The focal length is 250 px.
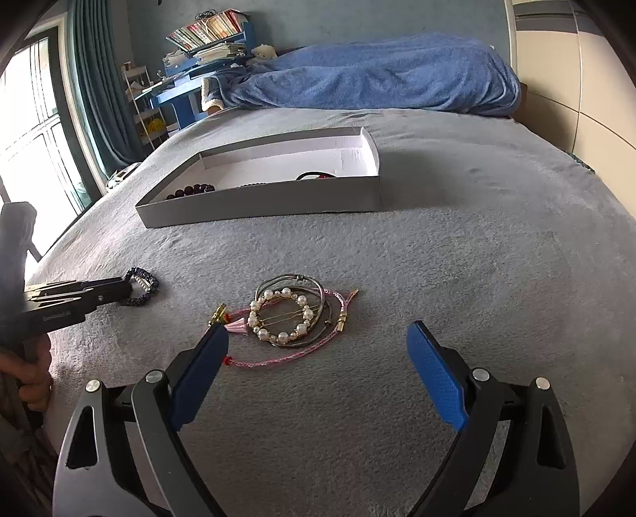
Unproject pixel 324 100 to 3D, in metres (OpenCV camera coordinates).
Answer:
(0.038, -0.638, 0.824)

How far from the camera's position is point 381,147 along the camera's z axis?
37.2cm

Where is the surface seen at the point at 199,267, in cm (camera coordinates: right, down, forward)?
(-10.1, 0.6, 19.9)

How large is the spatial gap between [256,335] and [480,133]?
0.651 metres

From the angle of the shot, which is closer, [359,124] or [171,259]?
[171,259]

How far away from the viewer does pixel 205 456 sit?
8.7 centimetres

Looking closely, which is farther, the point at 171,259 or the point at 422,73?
the point at 422,73

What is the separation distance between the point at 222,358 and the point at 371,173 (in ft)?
0.776

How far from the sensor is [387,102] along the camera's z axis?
755 mm

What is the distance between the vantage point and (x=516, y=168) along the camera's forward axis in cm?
28.7

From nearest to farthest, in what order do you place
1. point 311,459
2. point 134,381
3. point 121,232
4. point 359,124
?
point 311,459 < point 134,381 < point 121,232 < point 359,124

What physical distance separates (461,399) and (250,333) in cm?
12.3

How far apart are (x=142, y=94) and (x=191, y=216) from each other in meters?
1.714

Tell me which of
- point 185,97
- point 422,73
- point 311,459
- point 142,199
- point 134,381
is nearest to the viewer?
point 311,459

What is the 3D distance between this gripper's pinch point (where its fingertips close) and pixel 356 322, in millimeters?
28

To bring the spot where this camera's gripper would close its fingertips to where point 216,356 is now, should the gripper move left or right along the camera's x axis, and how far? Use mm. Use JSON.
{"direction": "left", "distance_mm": 44}

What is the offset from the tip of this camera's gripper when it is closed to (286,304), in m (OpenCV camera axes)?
(-0.020, -0.008, 0.029)

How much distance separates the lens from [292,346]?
0.440 feet

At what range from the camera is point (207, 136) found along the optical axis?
0.653m

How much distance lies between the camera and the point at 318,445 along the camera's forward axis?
0.092 m

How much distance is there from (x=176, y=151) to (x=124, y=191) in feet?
0.736

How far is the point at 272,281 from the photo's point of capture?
176mm

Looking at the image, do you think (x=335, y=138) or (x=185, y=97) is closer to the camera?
(x=335, y=138)

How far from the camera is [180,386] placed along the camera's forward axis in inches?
2.52

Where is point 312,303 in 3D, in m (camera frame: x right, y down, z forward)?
(-0.002, 0.027, 0.156)

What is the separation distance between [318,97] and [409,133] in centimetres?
58.2

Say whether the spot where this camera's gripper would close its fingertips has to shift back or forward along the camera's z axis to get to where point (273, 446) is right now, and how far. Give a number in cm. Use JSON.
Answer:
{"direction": "back", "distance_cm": 3.7}
